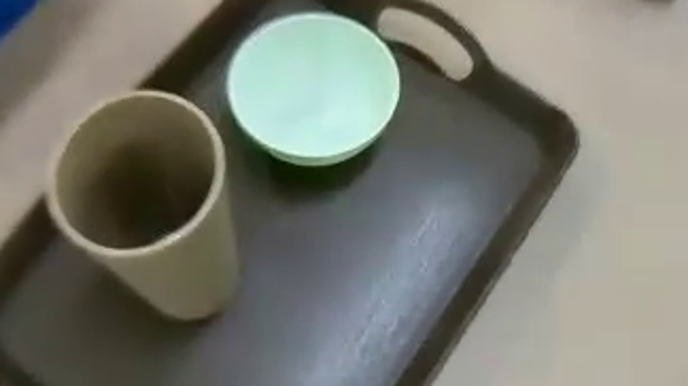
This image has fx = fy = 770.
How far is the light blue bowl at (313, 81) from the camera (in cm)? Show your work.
Actual size ≈ 11.6 cm
Opposite edges: (228, 90), (398, 90)
Size in pixels = 398 - 228 = 170 px
Depth = focal length × actual size / size in pixels = 770 × 11.6 / 170 = 52.5 cm
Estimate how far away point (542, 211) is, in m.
0.560
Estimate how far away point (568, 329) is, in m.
0.532
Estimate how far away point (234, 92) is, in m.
0.496
